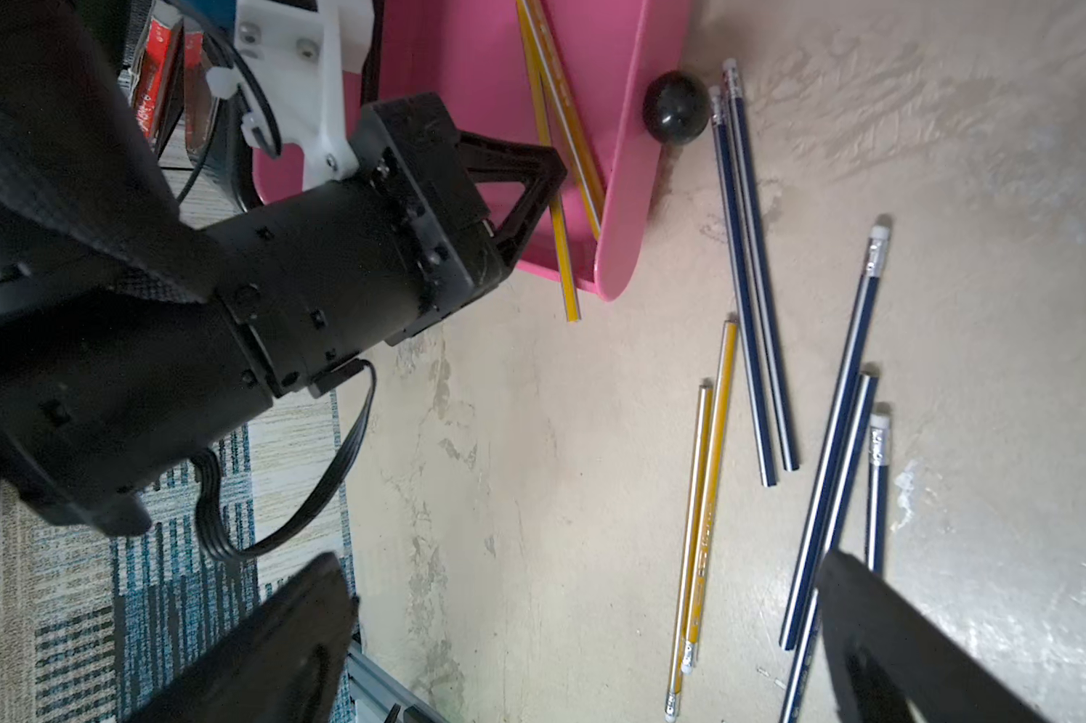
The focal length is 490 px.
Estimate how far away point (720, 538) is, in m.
0.268
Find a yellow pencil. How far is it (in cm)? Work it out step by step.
Pixel: (728, 331)
Edges: (687, 672), (731, 315)
Size in the image = √((731 - 687)² + (672 - 315)²) = 360 px
Physical size ≈ 19.4 cm
Distance = focal length · physical size / size in the image = 490 · 19.4 / 360 = 26.4 cm
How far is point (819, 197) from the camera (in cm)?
22.4
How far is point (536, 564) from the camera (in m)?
0.387
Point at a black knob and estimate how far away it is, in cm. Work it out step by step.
Pixel: (675, 101)
Edges: (643, 107), (709, 107)
Size in the image = 709 - 643 = 66 px
Physical size ≈ 3.0 cm
Distance = focal length · physical size / size in the image = 490 · 3.0 / 66 = 22.3 cm
